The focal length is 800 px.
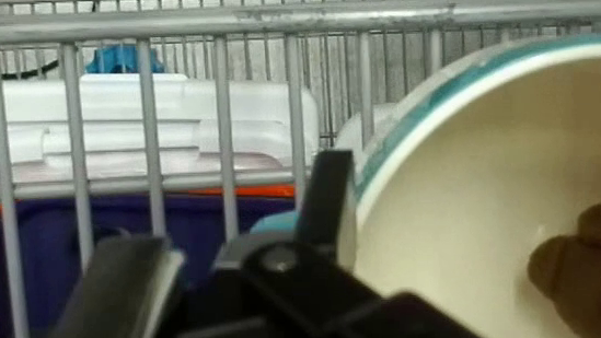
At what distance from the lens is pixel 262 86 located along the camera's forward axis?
2.137 ft

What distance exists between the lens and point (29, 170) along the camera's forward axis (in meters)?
0.647

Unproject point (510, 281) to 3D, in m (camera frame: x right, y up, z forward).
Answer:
(0.057, -0.031, 0.216)

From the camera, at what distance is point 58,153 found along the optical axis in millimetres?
649

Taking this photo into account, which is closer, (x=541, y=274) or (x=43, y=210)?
(x=541, y=274)

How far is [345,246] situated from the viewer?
0.451 feet

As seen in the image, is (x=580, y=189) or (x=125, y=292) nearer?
(x=125, y=292)

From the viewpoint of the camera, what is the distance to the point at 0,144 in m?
0.236

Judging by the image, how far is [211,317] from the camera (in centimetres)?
11.8

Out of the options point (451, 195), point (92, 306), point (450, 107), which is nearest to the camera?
point (92, 306)

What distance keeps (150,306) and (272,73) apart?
78.4 cm

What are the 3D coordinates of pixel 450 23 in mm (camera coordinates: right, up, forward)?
(41, 40, 215)

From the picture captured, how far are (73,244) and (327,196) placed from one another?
52.2 centimetres

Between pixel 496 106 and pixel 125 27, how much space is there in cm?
10.1

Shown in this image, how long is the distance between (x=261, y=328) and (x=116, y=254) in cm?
2.4

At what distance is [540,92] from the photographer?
0.186 metres

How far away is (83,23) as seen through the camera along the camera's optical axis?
221 millimetres
